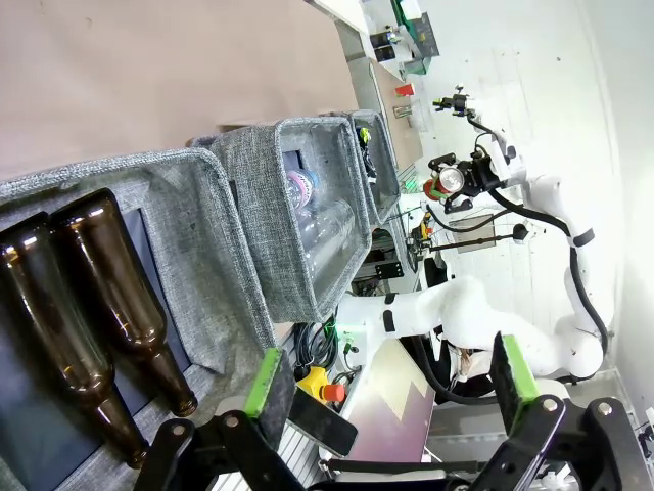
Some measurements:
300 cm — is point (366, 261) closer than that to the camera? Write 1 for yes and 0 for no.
1

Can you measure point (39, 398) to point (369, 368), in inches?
35.7 in

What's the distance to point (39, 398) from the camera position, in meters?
0.187 m

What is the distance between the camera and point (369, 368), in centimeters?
100.3 cm

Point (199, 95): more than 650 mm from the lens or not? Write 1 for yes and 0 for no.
0

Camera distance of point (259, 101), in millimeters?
525 mm

